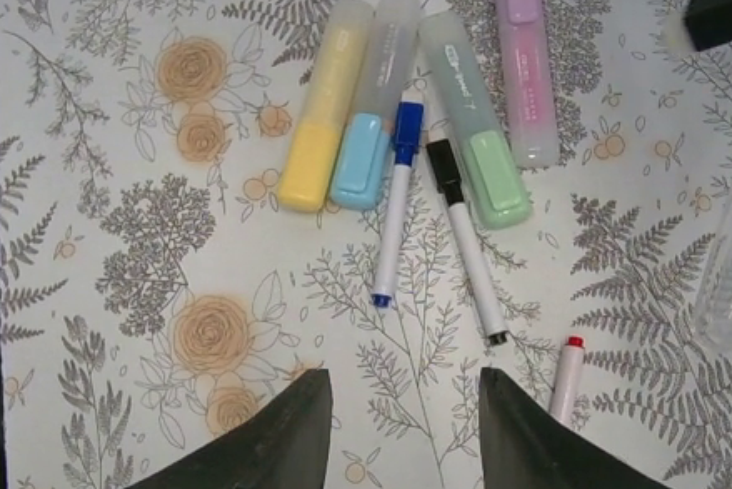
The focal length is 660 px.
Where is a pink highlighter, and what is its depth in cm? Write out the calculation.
Position in the image: (521, 17)
Endpoints: (504, 62), (547, 57)
Apparent size = √((547 − 504)² + (62 − 57)²) = 43 px
Actual size ≈ 2.2 cm
Distance from the camera = focal length × actual size ÷ apparent size = 660 × 2.2 ÷ 43 = 33.8 cm
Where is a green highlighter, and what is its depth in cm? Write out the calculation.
Position in the image: (502, 202)
Endpoints: (451, 128), (495, 111)
Apparent size = √((495 − 451)² + (128 − 111)²) = 47 px
Actual size ≈ 2.3 cm
Distance from the camera = focal length × actual size ÷ apparent size = 660 × 2.3 ÷ 47 = 32.3 cm
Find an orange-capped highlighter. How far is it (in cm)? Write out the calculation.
Position in the image: (317, 134)
Endpoints: (306, 99), (348, 111)
Apparent size = √((348 − 306)² + (111 − 99)²) = 44 px
Actual size ≈ 2.2 cm
Distance from the camera = focal length × actual size ÷ apparent size = 660 × 2.2 ÷ 44 = 33.0 cm
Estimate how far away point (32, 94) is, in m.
0.358
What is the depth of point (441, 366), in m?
0.313
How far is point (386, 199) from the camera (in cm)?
33.3
